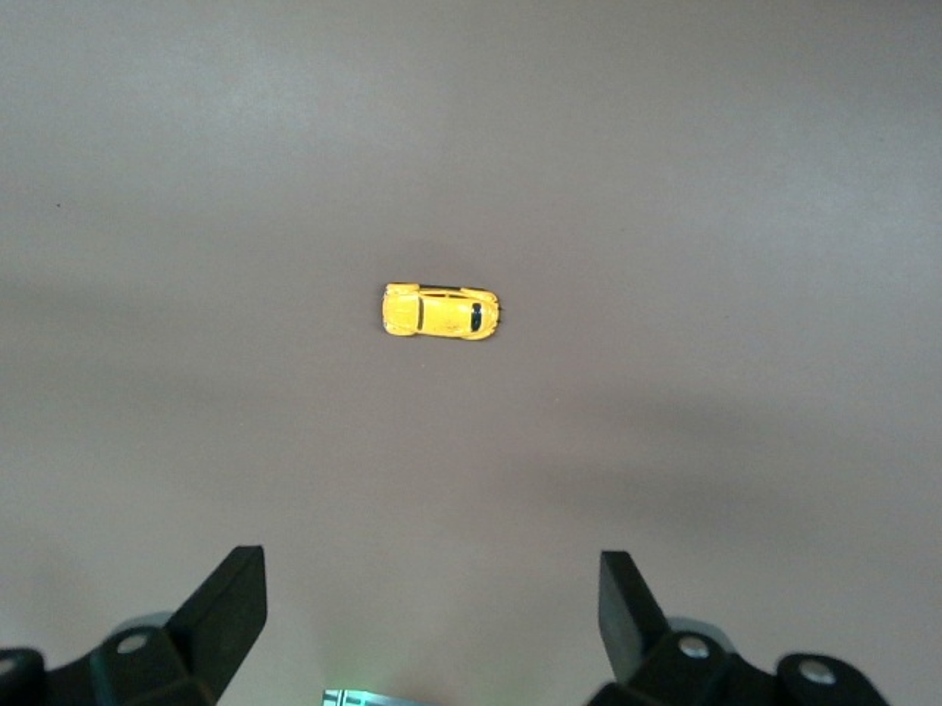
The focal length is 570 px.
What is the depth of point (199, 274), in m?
0.54
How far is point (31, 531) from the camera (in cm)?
60.2
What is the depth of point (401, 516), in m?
0.58
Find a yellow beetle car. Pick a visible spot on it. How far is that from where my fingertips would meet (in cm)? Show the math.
Where the fingertips would meet: at (437, 562), depth: about 16.4 cm
Yellow beetle car: at (452, 312), depth: about 50.2 cm
Ahead = object depth - fingertip depth = 50.2 - 16.4 = 33.8 cm
Right of the fingertips: about -0.9 cm
Down from the fingertips: about -9.7 cm
Distance = sqrt(ahead^2 + right^2 + down^2) = sqrt(33.8^2 + (-0.9)^2 + (-9.7)^2) = 35.2 cm
